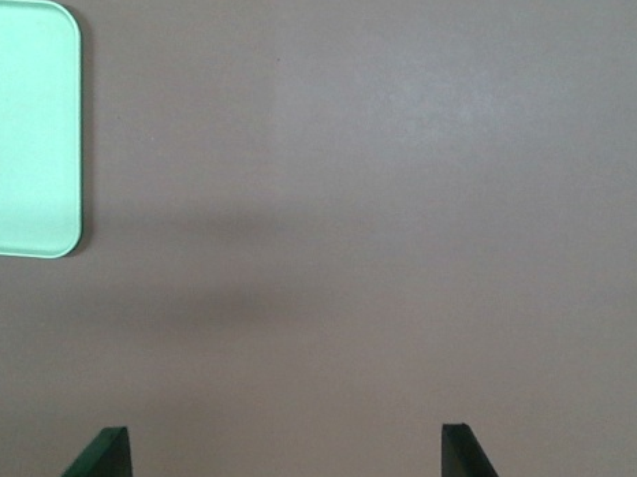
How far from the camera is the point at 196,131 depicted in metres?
0.56

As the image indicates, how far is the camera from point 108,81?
21.73 inches

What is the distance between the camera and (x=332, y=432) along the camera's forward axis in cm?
61.4

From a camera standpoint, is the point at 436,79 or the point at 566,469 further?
the point at 566,469

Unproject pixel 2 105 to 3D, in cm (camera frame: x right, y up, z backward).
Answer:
(-33.3, 14.0, -55.6)

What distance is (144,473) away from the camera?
0.63 meters

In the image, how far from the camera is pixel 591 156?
0.55 meters

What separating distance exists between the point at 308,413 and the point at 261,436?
6.3 cm

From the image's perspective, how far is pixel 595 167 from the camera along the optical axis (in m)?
0.55

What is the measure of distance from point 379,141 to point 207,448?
40.7cm

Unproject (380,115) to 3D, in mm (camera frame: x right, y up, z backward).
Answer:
(65, 128, -550)

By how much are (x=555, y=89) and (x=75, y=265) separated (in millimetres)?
548

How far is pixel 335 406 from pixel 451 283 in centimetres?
19.4

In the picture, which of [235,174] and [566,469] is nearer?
[235,174]

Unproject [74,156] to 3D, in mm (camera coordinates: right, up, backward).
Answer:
(-260, 87, -563)

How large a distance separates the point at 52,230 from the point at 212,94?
23.0 cm

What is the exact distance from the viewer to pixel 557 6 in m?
0.53

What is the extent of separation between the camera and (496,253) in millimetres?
571

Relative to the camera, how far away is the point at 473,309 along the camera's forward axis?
0.58 meters

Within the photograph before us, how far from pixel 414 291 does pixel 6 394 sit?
49.2 cm

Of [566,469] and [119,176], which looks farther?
[566,469]
